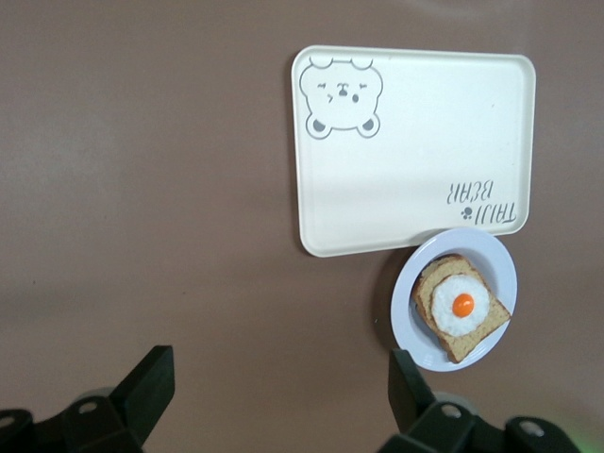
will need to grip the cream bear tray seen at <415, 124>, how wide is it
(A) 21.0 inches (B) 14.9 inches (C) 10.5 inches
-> (C) 10.5 inches
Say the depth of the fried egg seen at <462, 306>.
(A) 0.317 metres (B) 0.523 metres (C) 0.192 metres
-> (B) 0.523 metres
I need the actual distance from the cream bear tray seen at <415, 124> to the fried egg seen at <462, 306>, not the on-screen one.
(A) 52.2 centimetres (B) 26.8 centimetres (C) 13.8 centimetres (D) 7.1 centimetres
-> (B) 26.8 centimetres
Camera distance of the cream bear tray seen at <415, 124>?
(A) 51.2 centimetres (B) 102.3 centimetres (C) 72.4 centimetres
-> (A) 51.2 centimetres
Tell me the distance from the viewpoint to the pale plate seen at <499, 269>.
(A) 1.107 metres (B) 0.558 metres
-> (B) 0.558 metres
